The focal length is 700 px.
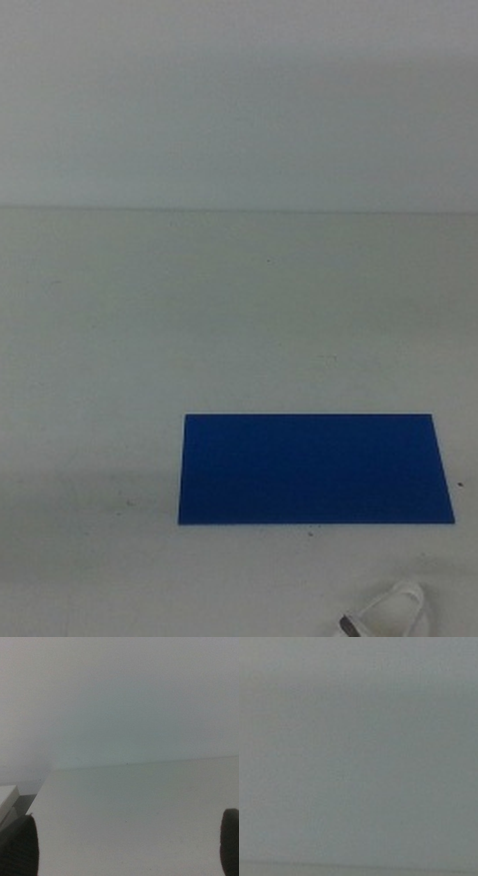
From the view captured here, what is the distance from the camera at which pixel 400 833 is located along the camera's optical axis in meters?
0.65

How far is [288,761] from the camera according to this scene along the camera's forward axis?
0.65 m

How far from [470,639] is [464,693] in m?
0.05

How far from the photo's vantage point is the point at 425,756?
63.1 cm

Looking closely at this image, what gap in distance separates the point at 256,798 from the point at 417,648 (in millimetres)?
202

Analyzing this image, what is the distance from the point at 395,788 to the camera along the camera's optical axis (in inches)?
25.28

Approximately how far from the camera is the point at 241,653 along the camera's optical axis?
0.62 m

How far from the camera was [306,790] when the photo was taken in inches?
25.63

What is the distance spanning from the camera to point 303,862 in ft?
2.20

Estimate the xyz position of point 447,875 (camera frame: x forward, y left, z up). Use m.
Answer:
(0.650, -0.084, -0.112)

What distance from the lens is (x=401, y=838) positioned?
2.150ft

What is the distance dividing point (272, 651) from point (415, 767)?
0.522 ft

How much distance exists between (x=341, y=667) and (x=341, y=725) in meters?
0.05

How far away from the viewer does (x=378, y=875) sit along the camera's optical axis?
2.134 ft

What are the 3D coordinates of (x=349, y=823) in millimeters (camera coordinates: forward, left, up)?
(656, 9, -62)

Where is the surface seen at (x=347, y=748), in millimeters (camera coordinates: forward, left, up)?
(636, 10, 7)

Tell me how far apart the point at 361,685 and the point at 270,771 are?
116mm

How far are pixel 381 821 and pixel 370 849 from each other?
0.100 feet
